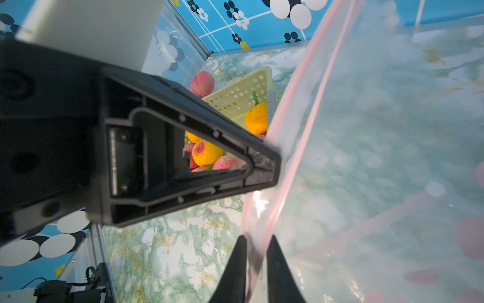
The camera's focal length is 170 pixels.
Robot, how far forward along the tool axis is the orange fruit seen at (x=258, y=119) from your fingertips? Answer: 236 mm or so.
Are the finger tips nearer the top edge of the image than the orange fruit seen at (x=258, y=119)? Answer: No.
